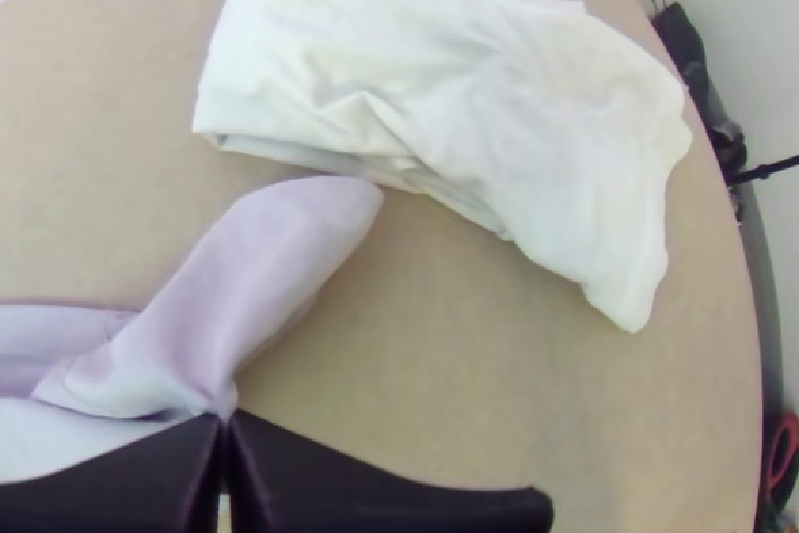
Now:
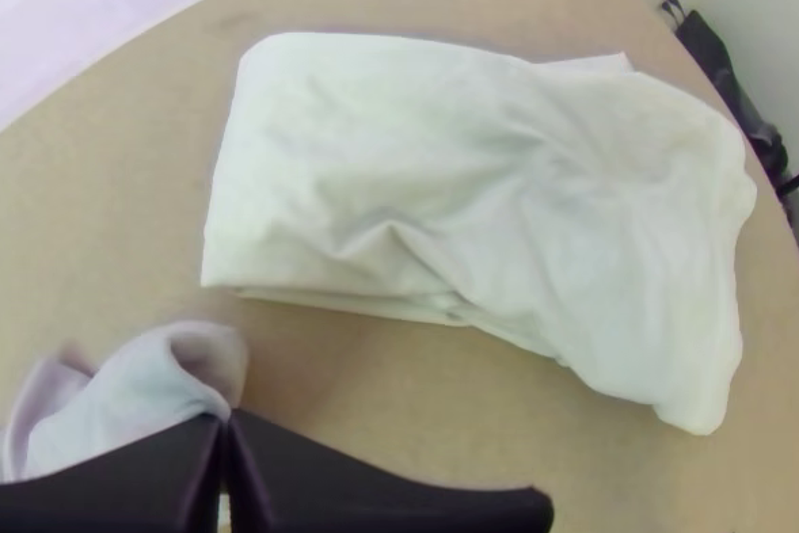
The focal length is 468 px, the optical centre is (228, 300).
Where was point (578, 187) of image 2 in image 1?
[526, 93]
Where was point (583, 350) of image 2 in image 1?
[522, 222]
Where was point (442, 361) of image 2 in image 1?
[397, 221]
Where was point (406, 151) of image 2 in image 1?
[381, 40]
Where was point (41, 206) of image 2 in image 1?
[35, 68]
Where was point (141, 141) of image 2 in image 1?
[139, 15]
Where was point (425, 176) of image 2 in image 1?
[396, 62]
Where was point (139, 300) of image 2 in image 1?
[126, 150]
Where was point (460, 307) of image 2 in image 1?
[417, 171]
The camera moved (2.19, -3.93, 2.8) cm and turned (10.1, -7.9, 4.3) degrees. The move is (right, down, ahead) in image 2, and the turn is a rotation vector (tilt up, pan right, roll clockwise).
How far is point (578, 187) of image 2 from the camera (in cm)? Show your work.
In image 1: (526, 93)
Lens distortion: too large to triangulate
Depth ≈ 16.3 cm
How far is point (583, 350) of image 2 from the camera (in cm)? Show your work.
In image 1: (522, 222)
Lens distortion: too large to triangulate
Depth ≈ 15.7 cm
